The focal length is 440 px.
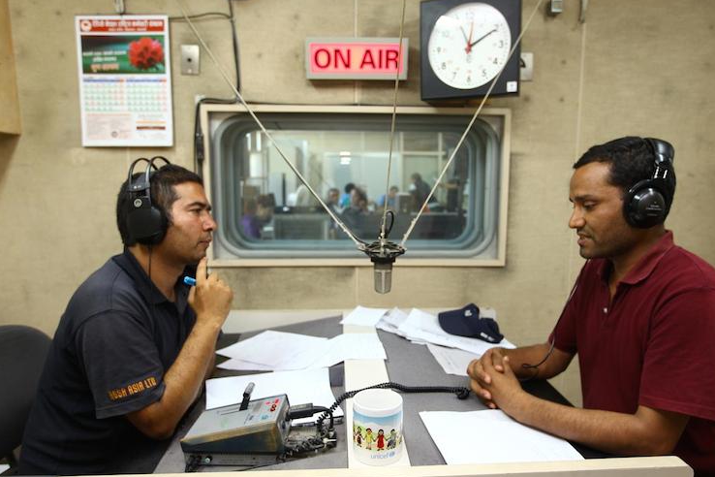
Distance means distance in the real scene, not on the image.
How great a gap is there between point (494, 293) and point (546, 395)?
884 millimetres

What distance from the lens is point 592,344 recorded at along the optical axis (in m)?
1.18

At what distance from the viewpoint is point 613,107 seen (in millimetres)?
1988

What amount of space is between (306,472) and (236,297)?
5.02 feet

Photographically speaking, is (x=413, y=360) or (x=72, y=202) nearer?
(x=413, y=360)

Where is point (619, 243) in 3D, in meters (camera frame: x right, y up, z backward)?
(0.67, -0.01, -1.09)

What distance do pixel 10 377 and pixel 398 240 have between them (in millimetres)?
1534

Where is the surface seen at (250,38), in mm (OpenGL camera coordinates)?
(-466, 873, -1953)

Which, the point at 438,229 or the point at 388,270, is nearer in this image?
the point at 388,270

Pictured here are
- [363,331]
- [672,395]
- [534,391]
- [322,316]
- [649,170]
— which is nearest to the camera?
[672,395]

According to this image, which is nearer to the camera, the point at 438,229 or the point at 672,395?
the point at 672,395

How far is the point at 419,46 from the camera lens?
1.96 metres

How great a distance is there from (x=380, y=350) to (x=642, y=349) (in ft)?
2.39

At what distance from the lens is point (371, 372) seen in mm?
1236

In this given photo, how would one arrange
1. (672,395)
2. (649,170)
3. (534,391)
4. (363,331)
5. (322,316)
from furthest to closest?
(322,316)
(363,331)
(534,391)
(649,170)
(672,395)

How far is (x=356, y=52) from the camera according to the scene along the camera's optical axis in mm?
1905

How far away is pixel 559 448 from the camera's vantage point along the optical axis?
0.88 metres

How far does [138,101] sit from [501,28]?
1.58 meters

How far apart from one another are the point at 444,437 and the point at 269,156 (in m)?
1.59

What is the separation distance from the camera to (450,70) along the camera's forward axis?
6.07 feet

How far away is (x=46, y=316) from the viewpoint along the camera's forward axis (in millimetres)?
2062

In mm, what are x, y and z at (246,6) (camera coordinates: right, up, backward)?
(-479, 1003, -1939)

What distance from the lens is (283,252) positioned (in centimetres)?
213
